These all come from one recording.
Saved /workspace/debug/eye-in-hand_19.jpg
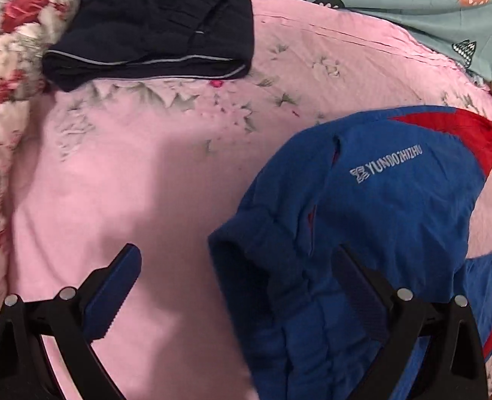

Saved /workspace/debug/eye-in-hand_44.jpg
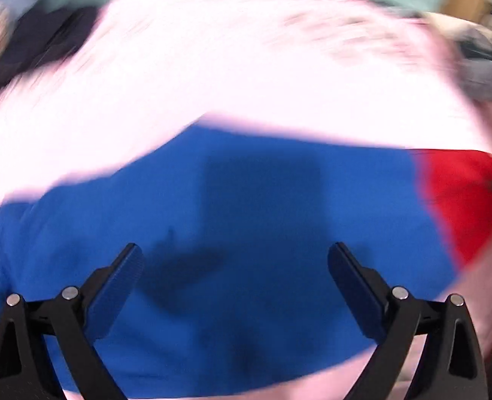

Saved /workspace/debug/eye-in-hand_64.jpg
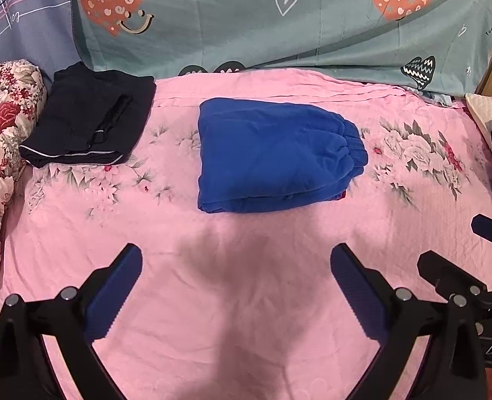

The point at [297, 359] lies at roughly 20.5 cm from the camera.
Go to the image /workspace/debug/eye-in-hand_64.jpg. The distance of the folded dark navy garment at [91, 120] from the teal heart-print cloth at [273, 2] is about 38.6 cm.
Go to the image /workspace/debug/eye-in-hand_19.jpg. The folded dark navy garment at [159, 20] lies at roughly 18.3 cm from the camera.
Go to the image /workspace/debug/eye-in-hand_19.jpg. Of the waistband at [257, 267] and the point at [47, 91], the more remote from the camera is the point at [47, 91].
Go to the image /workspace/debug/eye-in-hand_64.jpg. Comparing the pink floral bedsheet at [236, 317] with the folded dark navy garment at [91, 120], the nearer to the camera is the pink floral bedsheet.
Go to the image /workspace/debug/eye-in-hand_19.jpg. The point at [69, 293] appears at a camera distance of 6.3 cm.
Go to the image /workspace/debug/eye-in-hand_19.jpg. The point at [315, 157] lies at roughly 17.4 cm from the camera.
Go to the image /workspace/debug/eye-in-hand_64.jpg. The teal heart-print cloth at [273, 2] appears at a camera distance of 31.2 cm.
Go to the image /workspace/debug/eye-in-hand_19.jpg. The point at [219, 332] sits 14.8 cm from the camera.
